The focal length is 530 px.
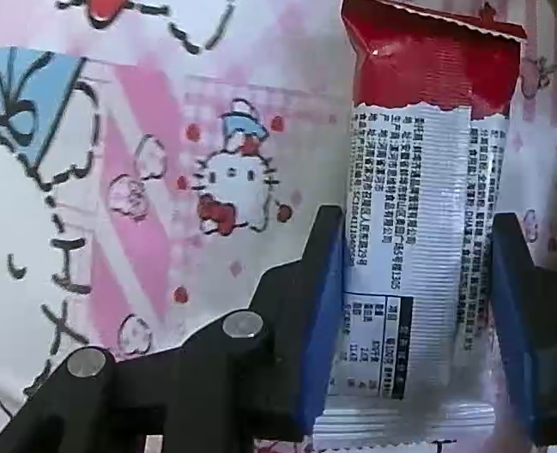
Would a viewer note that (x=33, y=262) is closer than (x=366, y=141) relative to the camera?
No

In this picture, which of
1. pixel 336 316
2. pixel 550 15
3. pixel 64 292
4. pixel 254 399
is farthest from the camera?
pixel 64 292

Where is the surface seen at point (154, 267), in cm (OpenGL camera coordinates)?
(-3.9, -1.4, -16.1)

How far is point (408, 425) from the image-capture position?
0.116m

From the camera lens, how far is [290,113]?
0.148 meters

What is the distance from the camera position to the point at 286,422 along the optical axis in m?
0.076

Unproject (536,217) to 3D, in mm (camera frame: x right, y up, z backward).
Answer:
(75, 0, -143)

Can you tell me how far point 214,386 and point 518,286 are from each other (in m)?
0.056

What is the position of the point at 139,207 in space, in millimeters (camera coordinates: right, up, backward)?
(-43, 4, -160)

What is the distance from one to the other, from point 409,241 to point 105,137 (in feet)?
0.329

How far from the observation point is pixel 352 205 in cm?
11.1

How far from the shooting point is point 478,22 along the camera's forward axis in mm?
106

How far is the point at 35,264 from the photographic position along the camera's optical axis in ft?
0.543

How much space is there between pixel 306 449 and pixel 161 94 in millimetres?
115

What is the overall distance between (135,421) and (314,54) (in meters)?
0.109

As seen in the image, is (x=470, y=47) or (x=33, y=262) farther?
(x=33, y=262)

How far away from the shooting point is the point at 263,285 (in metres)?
0.100

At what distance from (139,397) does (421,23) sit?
3.75 inches

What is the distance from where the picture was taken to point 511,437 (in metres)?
0.147

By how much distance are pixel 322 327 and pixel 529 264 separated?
0.041 metres

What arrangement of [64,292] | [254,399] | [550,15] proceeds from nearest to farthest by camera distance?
[254,399] < [550,15] < [64,292]

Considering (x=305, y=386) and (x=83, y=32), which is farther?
(x=83, y=32)

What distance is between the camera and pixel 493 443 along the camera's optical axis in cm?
14.8
